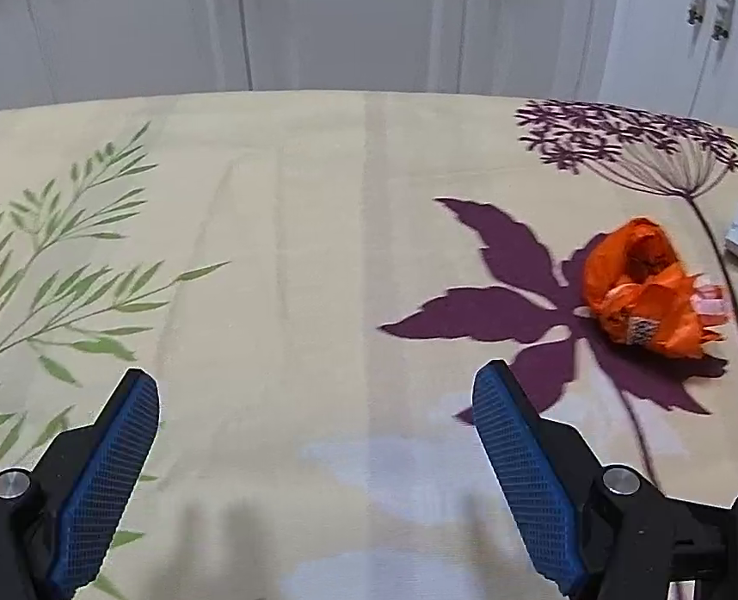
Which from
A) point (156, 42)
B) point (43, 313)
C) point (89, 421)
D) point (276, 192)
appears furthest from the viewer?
point (156, 42)

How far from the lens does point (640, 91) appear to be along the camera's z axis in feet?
3.04

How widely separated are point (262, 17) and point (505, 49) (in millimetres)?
509

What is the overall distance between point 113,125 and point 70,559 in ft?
0.99

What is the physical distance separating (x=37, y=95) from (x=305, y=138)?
0.98 metres

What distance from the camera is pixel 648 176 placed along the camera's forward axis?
0.855ft

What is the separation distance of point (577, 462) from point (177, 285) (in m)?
0.17

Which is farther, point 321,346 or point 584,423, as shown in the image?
point 321,346

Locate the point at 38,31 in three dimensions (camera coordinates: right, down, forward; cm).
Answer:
(-66.1, -53.0, 80.6)

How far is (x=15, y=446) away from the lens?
0.15 meters

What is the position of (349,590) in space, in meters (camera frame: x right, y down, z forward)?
(-0.003, 0.080, 0.129)

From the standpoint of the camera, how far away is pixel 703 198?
0.818ft

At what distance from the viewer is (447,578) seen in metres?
0.13

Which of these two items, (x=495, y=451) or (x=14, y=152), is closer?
(x=495, y=451)

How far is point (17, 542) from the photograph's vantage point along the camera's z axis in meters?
0.06

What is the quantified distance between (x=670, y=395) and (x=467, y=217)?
119 millimetres

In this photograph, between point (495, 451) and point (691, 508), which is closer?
point (691, 508)

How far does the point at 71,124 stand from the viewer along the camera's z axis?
0.30m

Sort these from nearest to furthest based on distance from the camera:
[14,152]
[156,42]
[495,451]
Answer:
[495,451] < [14,152] < [156,42]

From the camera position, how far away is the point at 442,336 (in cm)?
19.0

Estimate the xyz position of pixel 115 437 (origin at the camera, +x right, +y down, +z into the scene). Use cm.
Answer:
(-4.7, 2.7, 8.9)

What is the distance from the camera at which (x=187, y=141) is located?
27.9 centimetres

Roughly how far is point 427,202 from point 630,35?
0.99 m
